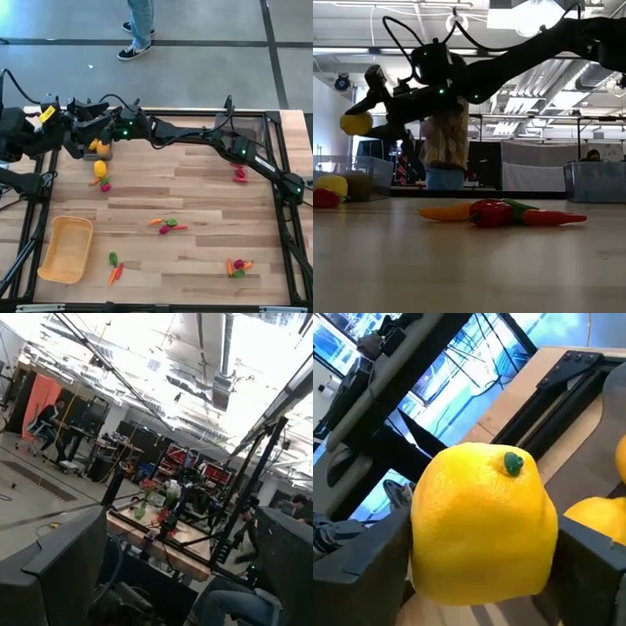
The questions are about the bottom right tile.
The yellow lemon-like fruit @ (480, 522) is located three centimetres from the end effector's fingertips.
